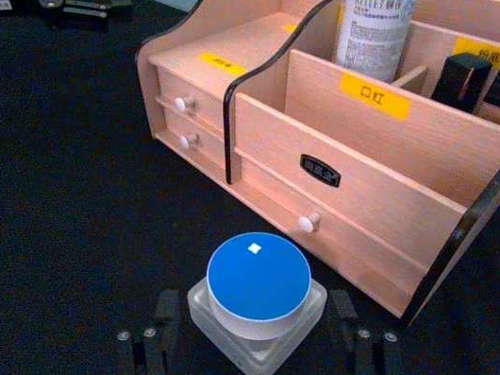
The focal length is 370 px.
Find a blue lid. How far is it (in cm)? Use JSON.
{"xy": [258, 273], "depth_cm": 19.0}
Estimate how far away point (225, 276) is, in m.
0.190
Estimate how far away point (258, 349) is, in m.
0.187
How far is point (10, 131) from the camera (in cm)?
39.0
